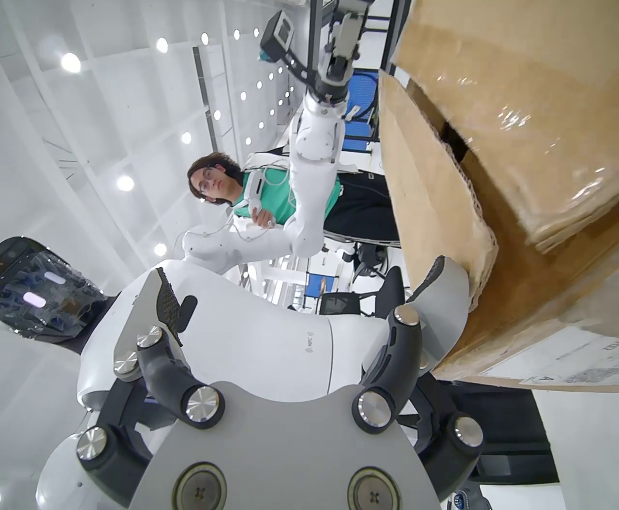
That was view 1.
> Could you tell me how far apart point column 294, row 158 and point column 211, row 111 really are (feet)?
Estimated: 16.3 feet.
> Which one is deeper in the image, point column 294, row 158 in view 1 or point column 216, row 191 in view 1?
I'd go with point column 216, row 191 in view 1.
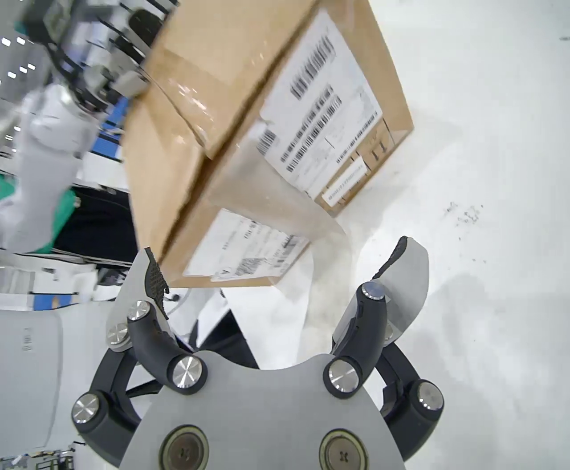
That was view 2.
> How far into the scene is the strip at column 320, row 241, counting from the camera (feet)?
Approximately 0.8 feet.
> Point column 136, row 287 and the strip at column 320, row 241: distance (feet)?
They're about 0.7 feet apart.
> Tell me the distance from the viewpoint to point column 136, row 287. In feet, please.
Approximately 0.3 feet.
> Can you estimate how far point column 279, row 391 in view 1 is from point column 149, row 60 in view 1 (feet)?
Straight line: 15.3 feet.
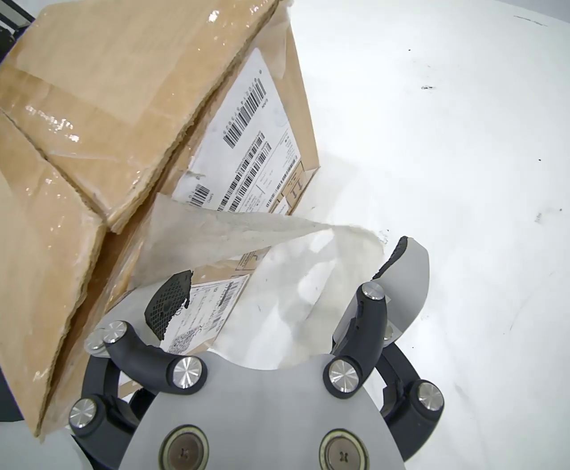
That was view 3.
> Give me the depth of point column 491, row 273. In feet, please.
0.6 feet from the camera.
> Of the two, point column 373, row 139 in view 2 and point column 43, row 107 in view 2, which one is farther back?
The farther one is point column 43, row 107 in view 2.
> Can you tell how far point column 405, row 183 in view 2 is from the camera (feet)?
It's about 0.7 feet away.
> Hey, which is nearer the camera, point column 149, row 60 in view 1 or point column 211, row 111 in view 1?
Point column 149, row 60 in view 1 is nearer.
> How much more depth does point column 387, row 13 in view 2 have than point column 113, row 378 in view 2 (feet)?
It's 0.5 feet deeper.
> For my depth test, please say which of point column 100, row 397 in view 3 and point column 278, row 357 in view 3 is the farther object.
It's point column 278, row 357 in view 3.
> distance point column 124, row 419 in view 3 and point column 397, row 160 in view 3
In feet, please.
Estimated: 0.9 feet.
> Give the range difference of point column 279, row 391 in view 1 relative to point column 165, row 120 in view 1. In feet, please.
Looks like -10.9 feet.
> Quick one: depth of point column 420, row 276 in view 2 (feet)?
The depth is 0.3 feet.
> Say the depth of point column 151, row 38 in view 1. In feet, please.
About 10.2 feet.
